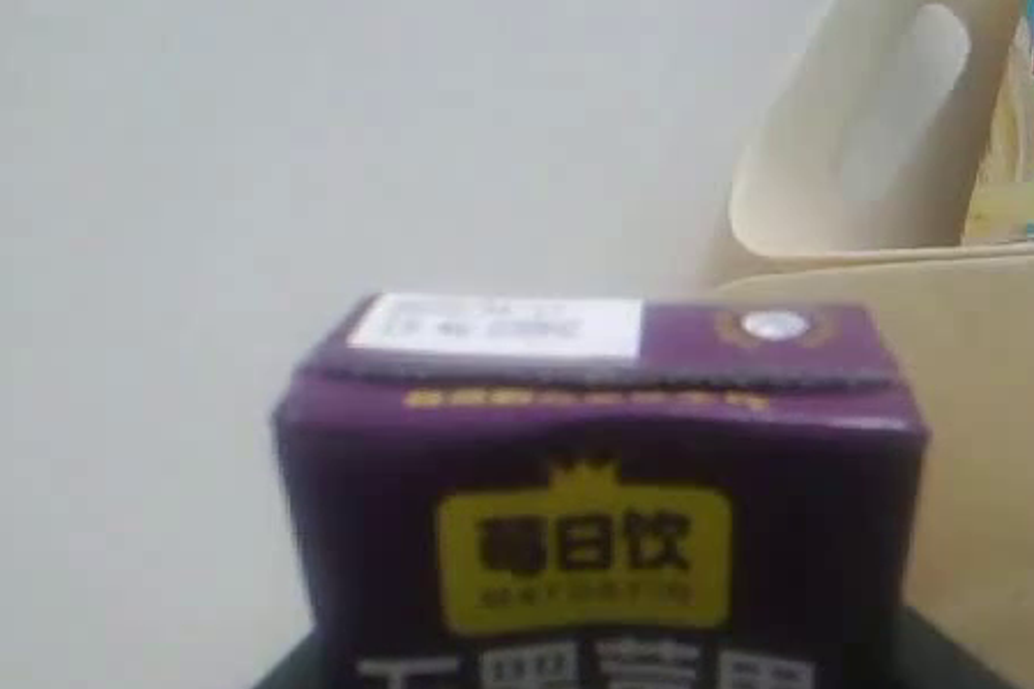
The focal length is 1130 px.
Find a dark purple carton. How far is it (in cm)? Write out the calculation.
Location: (602, 528)
Opposite edges: (328, 653), (887, 653)
Apparent span = 887 - 328 = 559 px
True span ≈ 4.5 cm
Depth = focal length * true span / apparent span = 1130 * 4.5 / 559 = 9.1 cm
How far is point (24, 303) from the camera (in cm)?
26.3
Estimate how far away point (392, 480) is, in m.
0.086
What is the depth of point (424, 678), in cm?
9.3
